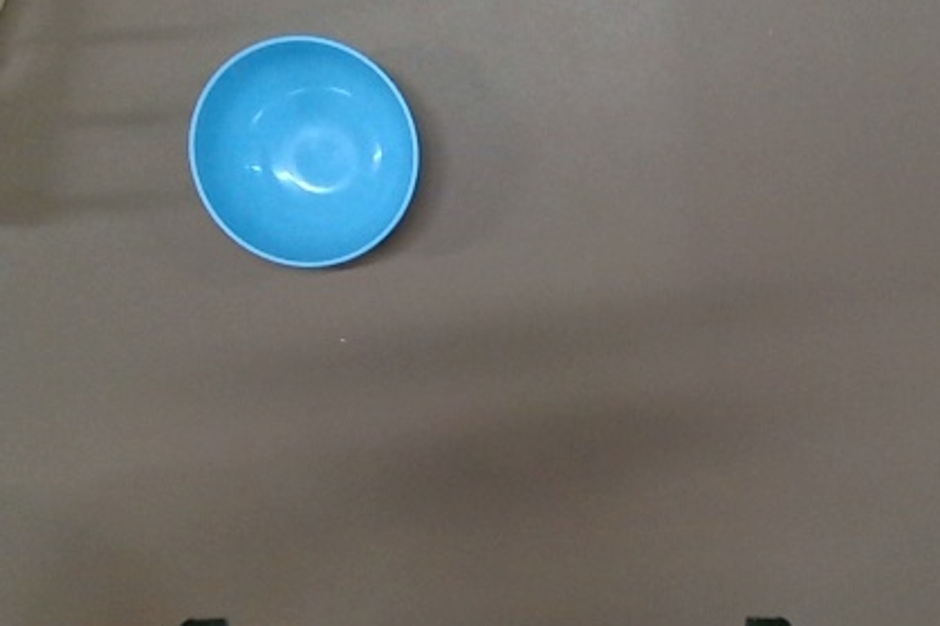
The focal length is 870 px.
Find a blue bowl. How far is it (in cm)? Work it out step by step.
Location: (301, 131)
Edges: (189, 151), (418, 151)
Span in pixels = 418 − 189 = 229 px
Physical span ≈ 13.5 cm
Distance = focal length × physical span / span in pixels = 870 × 13.5 / 229 = 51.3 cm
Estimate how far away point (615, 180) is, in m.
0.573
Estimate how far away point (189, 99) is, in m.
0.556
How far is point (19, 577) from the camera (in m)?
0.614
